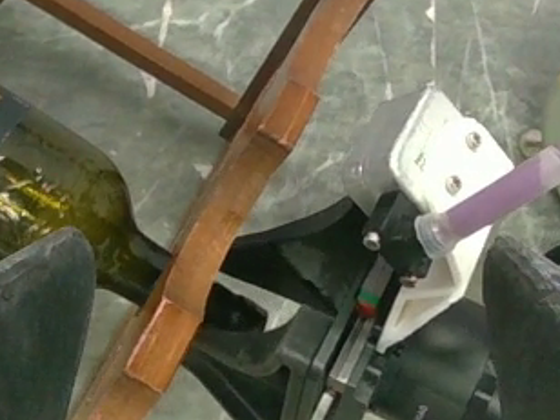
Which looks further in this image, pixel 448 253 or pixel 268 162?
pixel 268 162

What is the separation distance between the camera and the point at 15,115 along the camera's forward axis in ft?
1.078

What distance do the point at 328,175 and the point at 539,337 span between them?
0.476 meters

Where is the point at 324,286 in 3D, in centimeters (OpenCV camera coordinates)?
(1.9, 3.0, 32.2)

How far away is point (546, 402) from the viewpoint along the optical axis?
0.353 feet

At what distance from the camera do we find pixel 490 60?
0.665 meters

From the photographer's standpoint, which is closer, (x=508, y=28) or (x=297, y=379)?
(x=297, y=379)

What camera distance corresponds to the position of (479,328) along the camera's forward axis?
28.4cm

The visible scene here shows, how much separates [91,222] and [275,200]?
0.244 metres

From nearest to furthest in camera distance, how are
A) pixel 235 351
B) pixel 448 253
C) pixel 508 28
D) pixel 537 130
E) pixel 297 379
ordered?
pixel 448 253 → pixel 297 379 → pixel 235 351 → pixel 537 130 → pixel 508 28

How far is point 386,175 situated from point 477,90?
0.456 meters

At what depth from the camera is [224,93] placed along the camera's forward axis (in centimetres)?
53.2

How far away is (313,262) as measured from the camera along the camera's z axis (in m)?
0.321

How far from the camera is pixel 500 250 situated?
0.441ft

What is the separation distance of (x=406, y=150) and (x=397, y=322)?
64 mm

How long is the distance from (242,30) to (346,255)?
336 millimetres

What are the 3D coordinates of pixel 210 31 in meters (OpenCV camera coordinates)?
(-0.052, -0.135, 0.590)

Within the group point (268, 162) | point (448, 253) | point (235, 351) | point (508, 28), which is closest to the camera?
point (448, 253)

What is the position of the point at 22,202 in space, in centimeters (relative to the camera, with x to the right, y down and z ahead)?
(-10.3, -0.3, 32.1)

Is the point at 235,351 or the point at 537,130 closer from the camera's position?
the point at 235,351

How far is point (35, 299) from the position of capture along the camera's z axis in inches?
4.78

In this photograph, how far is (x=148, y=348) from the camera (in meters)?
0.248

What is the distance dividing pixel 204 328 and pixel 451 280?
0.124m
